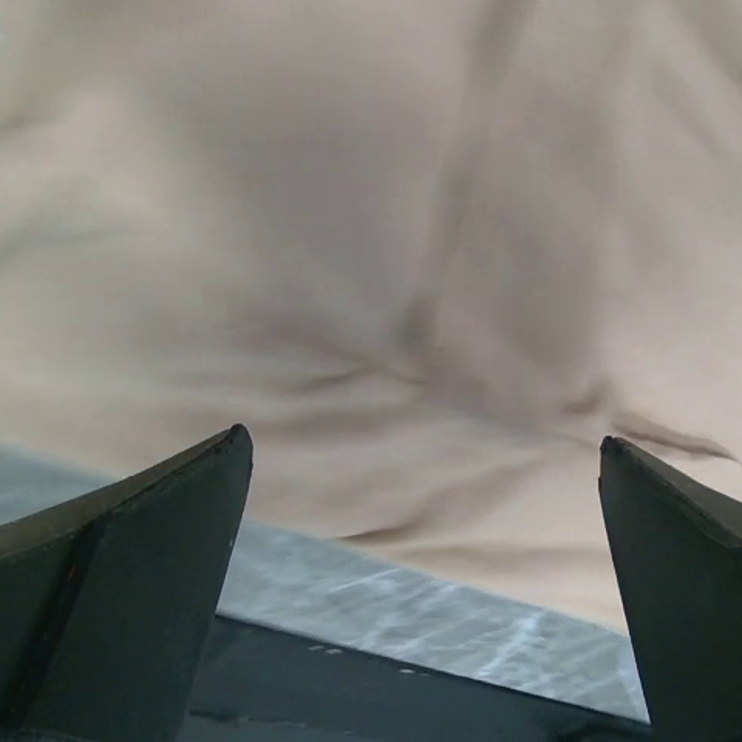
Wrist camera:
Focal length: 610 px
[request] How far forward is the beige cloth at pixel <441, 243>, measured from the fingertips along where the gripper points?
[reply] 6.7 centimeters in the pointing direction.
